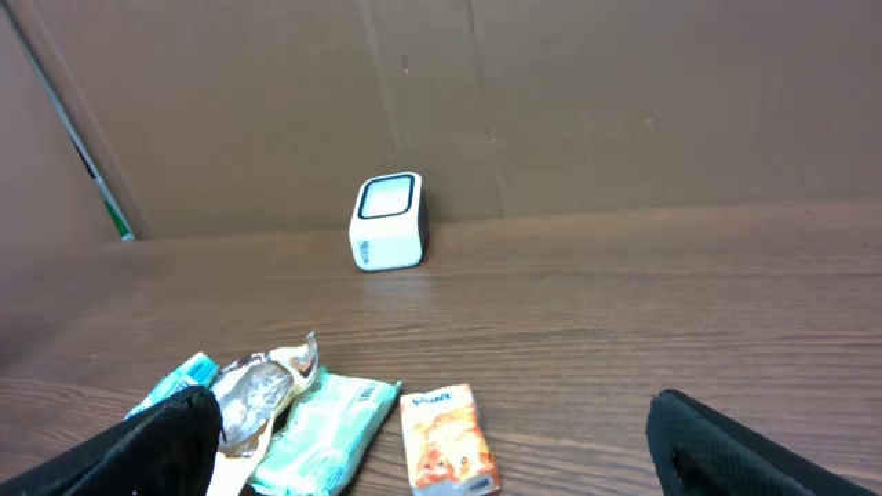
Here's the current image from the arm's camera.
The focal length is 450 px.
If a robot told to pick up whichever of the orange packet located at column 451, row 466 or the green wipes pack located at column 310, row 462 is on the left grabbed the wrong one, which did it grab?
the orange packet
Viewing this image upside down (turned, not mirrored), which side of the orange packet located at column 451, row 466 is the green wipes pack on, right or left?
right
